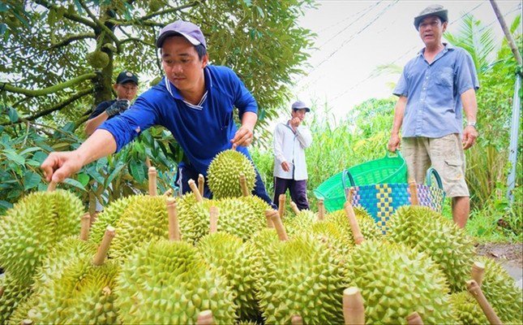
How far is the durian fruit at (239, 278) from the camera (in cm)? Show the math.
Opposite edges: (209, 233), (259, 317)
Real span ~ 20.9 cm
Apparent span = sqrt((259 - 209)**2 + (317 - 233)**2) = 98 px
Focal length ~ 380 px
Depth = focal length * real span / apparent span = 380 * 20.9 / 98 = 81.0 cm
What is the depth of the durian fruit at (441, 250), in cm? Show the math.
Opposite edges: (393, 214), (470, 277)
Real span ~ 23.0 cm
Apparent span = sqrt((470 - 393)**2 + (277 - 214)**2) = 99 px
Depth = focal length * real span / apparent span = 380 * 23.0 / 99 = 88.3 cm
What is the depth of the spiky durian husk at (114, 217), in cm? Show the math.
Opposite edges: (135, 194), (91, 241)
Real span ~ 18.4 cm
Apparent span = sqrt((135 - 91)**2 + (241 - 194)**2) = 64 px
Depth = focal length * real span / apparent span = 380 * 18.4 / 64 = 109.2 cm
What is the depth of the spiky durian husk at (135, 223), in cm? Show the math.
Opposite edges: (167, 197), (110, 256)
Real span ~ 20.0 cm
Apparent span = sqrt((167 - 110)**2 + (256 - 197)**2) = 82 px
Depth = focal length * real span / apparent span = 380 * 20.0 / 82 = 92.7 cm
